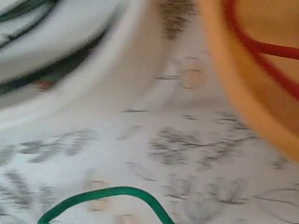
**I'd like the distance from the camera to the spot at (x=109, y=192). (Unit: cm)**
16.3 centimetres

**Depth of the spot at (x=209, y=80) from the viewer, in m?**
0.165 metres

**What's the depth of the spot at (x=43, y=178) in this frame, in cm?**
17.5 centimetres

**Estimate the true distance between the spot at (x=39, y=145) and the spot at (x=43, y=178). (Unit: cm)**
1.6 centimetres

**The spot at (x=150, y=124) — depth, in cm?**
16.7 centimetres

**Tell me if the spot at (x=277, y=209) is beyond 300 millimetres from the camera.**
no

